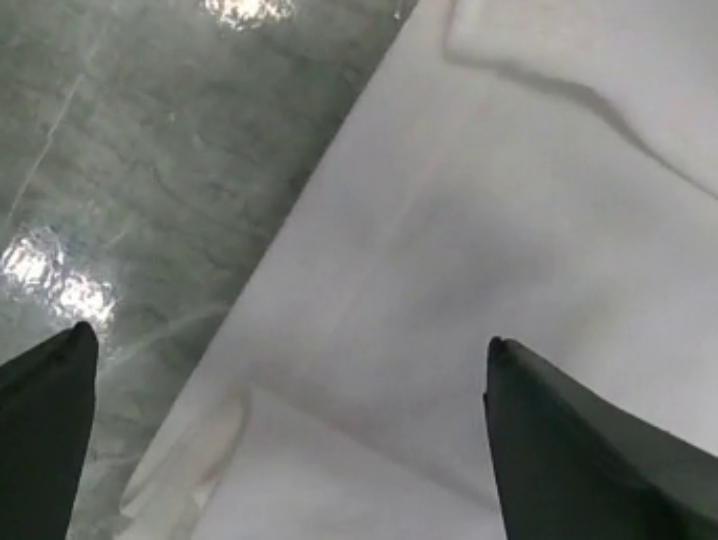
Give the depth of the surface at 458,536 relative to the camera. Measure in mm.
229
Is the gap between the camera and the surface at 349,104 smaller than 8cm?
nope
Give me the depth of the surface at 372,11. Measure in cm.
19.4
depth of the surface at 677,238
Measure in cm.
21.6
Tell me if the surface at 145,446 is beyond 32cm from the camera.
nope
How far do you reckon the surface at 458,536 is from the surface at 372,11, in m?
0.142
